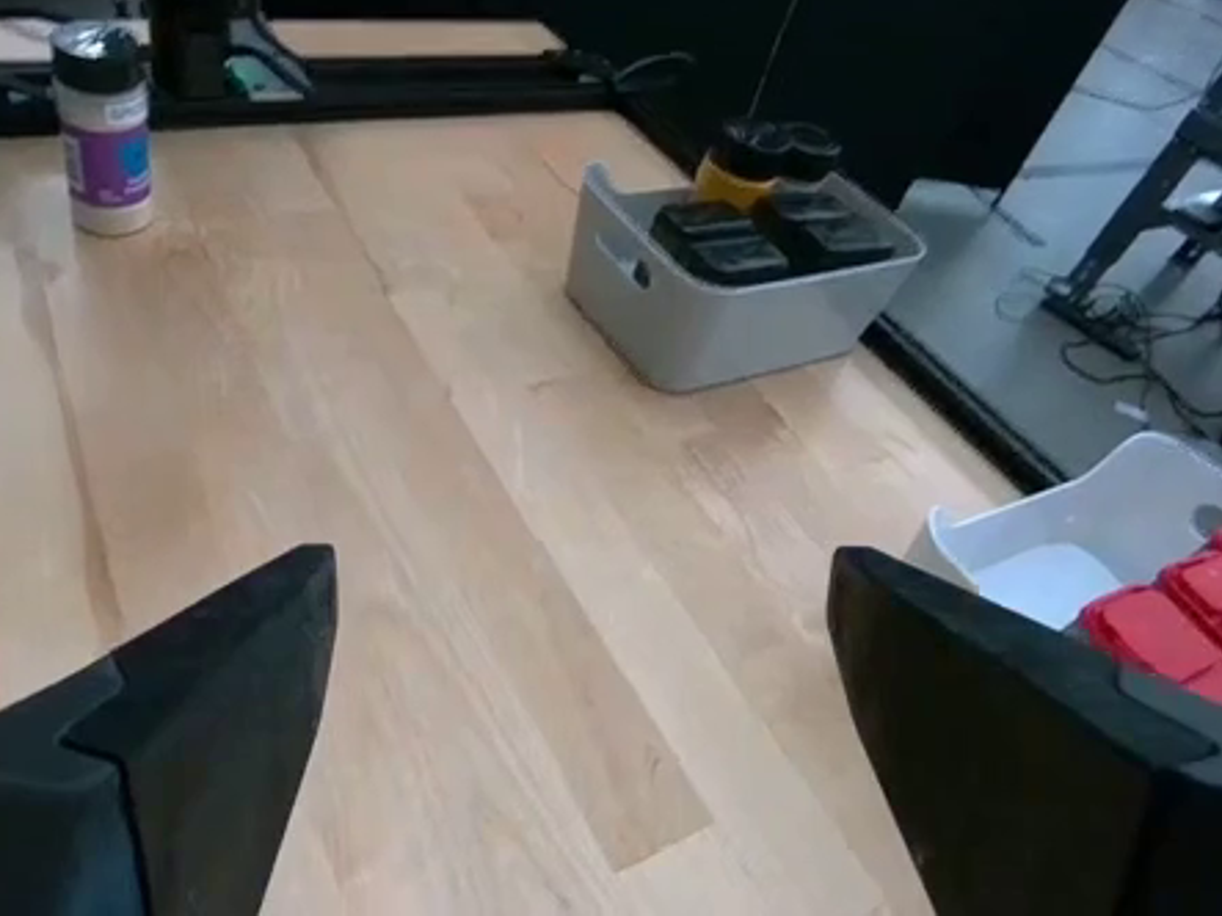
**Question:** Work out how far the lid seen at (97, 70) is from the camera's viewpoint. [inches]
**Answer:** Estimated at 18.7 in.

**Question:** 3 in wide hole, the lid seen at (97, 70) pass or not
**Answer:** Yes.

